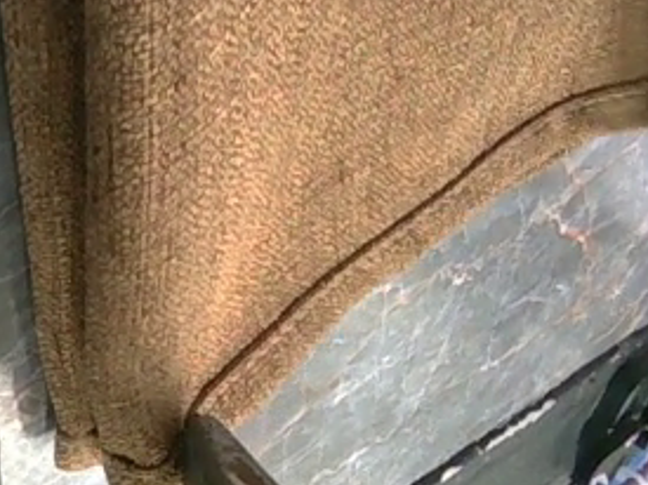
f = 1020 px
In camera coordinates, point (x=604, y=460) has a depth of 44cm.
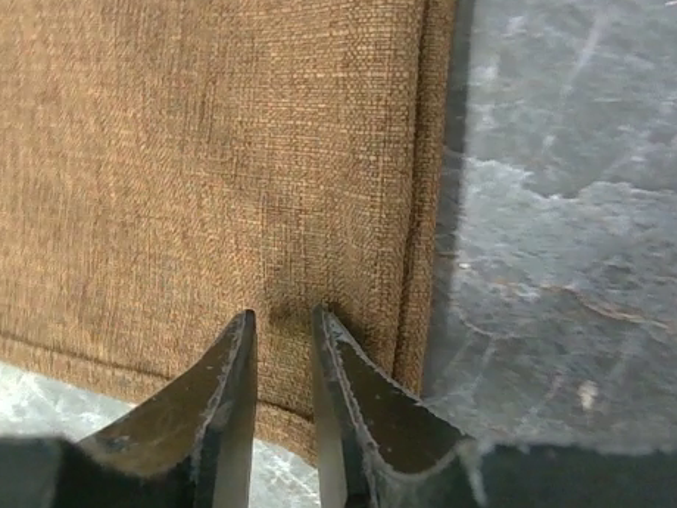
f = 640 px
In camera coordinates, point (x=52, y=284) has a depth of 18cm.
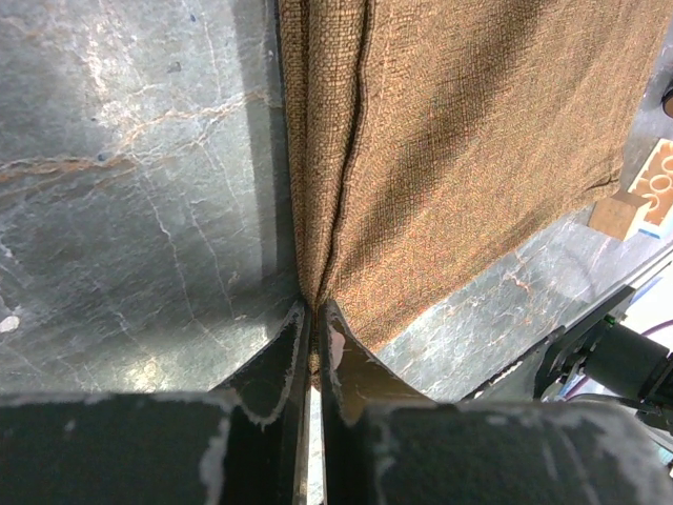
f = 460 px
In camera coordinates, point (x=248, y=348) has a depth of 14cm.
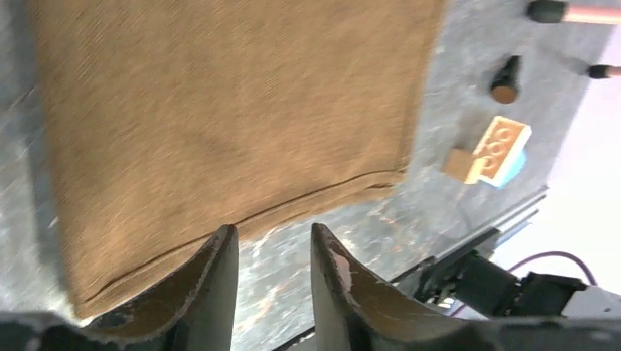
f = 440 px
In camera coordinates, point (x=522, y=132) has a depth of 43cm.
